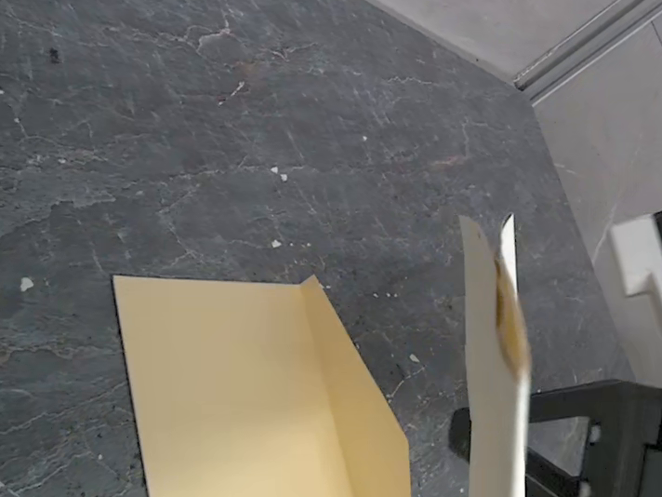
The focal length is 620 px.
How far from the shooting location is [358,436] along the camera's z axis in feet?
1.20

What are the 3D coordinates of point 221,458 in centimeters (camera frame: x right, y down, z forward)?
(-4.8, 9.5, 32.3)

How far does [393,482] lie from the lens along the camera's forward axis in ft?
1.16

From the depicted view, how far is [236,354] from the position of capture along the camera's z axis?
0.36 m

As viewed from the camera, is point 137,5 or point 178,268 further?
point 137,5

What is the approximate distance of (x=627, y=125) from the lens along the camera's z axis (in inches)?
30.35

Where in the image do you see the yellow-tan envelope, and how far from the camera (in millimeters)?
[262, 482], 330 millimeters

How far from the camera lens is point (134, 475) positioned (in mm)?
298

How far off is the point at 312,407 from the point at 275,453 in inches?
1.45

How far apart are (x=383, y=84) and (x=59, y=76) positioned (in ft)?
0.94

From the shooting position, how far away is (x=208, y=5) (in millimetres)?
468

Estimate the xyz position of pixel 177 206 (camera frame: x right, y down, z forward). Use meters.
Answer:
(-0.077, -0.021, 0.377)

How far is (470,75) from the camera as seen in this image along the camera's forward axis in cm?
71.6

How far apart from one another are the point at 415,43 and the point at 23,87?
399 mm

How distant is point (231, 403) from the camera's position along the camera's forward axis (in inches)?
13.40

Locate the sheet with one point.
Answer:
(496, 442)

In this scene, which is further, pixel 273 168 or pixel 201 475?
pixel 273 168

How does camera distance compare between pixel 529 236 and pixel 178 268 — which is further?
pixel 529 236

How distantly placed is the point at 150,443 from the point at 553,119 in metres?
0.72
